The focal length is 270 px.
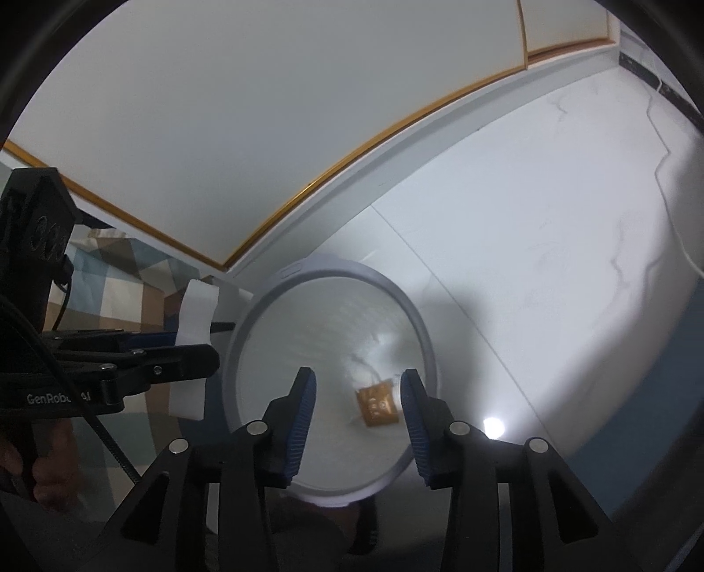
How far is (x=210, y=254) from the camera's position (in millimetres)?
399

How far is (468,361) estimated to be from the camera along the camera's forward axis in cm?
35.5

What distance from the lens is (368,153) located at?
0.389 metres

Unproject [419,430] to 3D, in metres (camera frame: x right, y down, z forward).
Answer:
(0.021, 0.043, 0.085)

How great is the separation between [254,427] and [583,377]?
1.332 ft

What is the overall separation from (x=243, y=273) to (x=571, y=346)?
547 mm

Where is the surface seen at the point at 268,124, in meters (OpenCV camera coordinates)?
(-0.117, -0.234, 0.282)

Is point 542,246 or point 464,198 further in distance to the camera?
point 464,198

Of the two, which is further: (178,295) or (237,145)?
(178,295)

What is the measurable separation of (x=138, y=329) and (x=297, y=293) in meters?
0.233

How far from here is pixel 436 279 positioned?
0.405m

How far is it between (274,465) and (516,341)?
0.364 meters

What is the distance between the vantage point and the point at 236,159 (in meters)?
0.299

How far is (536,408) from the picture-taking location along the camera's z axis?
296 mm

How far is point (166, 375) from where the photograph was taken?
103 mm

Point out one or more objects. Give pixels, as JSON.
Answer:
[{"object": "small orange wrapper", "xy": [378, 404]}]

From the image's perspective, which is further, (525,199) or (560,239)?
(525,199)

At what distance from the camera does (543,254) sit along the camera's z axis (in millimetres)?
343
